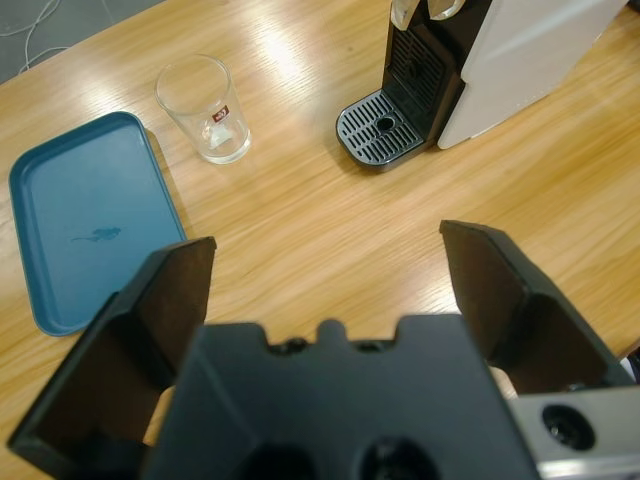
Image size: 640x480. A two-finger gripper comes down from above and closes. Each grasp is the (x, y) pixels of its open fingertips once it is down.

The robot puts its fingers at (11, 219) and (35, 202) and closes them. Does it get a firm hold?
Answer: Yes

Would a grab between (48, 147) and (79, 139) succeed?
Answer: No

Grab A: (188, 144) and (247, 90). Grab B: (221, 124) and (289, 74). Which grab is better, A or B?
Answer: A

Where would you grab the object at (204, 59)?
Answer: [[163, 124], [242, 85]]

